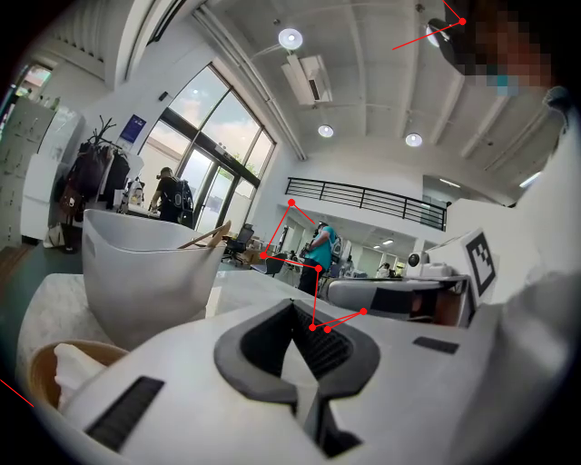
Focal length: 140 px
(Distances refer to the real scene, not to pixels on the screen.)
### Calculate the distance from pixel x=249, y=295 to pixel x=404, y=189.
19.0 feet

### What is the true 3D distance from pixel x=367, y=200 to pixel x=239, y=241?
14.6 feet

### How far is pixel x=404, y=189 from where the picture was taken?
12.9 feet

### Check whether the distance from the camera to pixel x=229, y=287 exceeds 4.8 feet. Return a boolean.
false

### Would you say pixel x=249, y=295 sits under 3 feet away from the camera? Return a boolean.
true

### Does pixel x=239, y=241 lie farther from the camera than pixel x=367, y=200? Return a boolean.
false

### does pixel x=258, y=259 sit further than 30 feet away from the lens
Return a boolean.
false

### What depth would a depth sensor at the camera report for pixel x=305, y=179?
18.3 feet

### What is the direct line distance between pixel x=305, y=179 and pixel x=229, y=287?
18.5 feet

